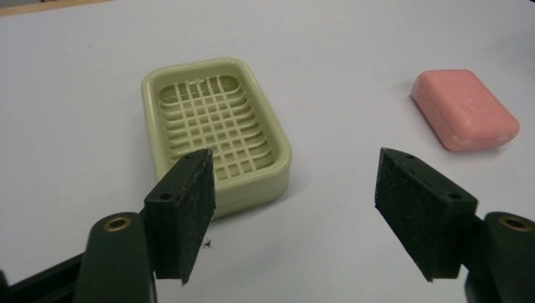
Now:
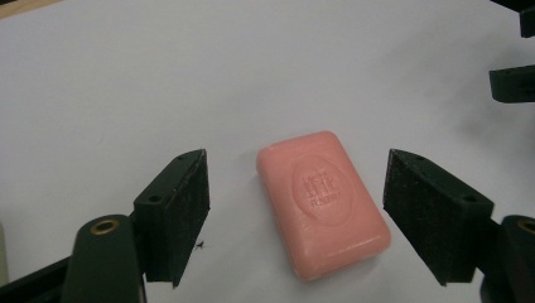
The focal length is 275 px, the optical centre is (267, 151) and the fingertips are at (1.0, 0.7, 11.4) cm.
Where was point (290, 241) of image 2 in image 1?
[452, 119]
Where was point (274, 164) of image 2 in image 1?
[435, 80]
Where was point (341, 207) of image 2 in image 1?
[485, 107]
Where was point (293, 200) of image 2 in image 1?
[452, 98]
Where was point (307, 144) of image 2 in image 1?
[454, 74]
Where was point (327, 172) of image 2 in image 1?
[471, 90]
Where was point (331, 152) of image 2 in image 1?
[471, 80]
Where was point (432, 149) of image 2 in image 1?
out of view
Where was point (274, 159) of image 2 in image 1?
[434, 77]
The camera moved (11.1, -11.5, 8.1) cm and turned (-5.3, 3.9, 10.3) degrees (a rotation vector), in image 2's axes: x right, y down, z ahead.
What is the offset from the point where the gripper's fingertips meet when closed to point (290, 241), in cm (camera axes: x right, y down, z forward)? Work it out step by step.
Same point in image 1: (452, 119)
Lens distortion: small
With the camera's turn undone = (452, 119) rotated by (5.3, -3.9, -10.3) degrees = (419, 64)
Disparity in y = 64 - 241 = -177 px
Pixels from centre = 64 - 151 = -87 px
Depth = (focal length * move down - pixels from centre * move ahead) / disparity = (275 * (-11.5) - (-87) * 8.1) / (-177) = (-3162.5 - (-704.7)) / (-177) = -2457.8 / (-177) = 13.9 cm
Right of the camera = (x - centre x) * depth / focal length = (290 - 267) * 13.9 / 275 = 1.2 cm
Down from the camera = (y - centre y) * depth / focal length = (241 - 151) * 13.9 / 275 = 4.5 cm
Offset = (right, down, depth) - fingertips = (1.2, 4.5, 13.9) - (1.0, 0.7, 11.4) = (0.2, 3.8, 2.5) cm
Between the fingers? no
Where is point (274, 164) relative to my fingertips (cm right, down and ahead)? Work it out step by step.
Same point in image 1: (435, 80)
Lens distortion: small
With the camera's turn undone = (435, 80) rotated by (5.3, -3.9, -10.3) degrees = (398, 28)
Disparity in y = 28 - 164 = -136 px
Pixels from centre = 28 - 151 = -123 px
Depth = (focal length * move down - pixels from centre * move ahead) / disparity = (275 * (-11.5) - (-123) * 8.1) / (-136) = (-3162.5 - (-996.3)) / (-136) = -2166.2 / (-136) = 15.9 cm
Right of the camera = (x - centre x) * depth / focal length = (274 - 267) * 15.9 / 275 = 0.4 cm
Down from the camera = (y - centre y) * depth / focal length = (164 - 151) * 15.9 / 275 = 0.8 cm
Offset = (right, down, depth) - fingertips = (0.4, 0.8, 15.9) - (1.0, 0.7, 11.4) = (-0.6, 0.1, 4.5) cm
Between the fingers? no
